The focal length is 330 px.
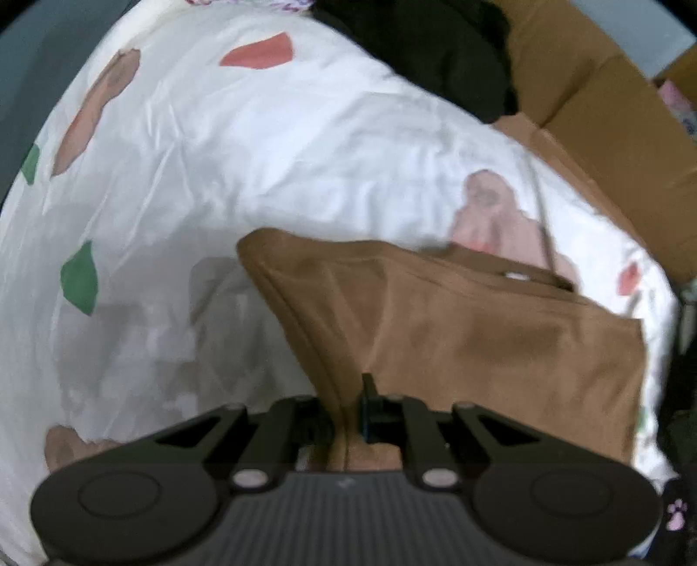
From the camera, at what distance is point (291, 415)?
3.50 inches

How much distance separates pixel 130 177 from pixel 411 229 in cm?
29.0

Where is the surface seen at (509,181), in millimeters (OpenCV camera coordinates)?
(199, -153, 335)

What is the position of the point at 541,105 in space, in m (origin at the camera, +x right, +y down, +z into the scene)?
(0.311, -0.320, 0.367)

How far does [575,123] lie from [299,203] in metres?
0.45

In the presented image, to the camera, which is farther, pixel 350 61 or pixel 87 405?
pixel 350 61

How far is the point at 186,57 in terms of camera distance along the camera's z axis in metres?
0.23

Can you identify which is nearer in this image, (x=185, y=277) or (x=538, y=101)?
(x=185, y=277)

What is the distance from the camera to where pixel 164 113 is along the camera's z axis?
24.4 centimetres

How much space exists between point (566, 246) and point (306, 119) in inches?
13.74

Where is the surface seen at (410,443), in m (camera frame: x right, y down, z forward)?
(0.016, 0.034, 0.074)

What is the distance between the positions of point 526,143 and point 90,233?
582 mm

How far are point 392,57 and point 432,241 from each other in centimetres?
25.3

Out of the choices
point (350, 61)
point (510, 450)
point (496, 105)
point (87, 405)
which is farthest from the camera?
point (496, 105)

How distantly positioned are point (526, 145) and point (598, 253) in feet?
0.64

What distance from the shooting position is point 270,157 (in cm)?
28.2

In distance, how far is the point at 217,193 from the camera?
0.891ft

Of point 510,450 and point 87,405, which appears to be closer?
point 510,450

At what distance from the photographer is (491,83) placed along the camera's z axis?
32.3cm

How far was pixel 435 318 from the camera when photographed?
27.6 centimetres

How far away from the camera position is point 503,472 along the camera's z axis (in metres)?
0.06

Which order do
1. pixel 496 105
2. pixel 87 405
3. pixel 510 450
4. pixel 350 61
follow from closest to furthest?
pixel 510 450, pixel 87 405, pixel 350 61, pixel 496 105

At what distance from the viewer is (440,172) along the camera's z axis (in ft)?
1.05
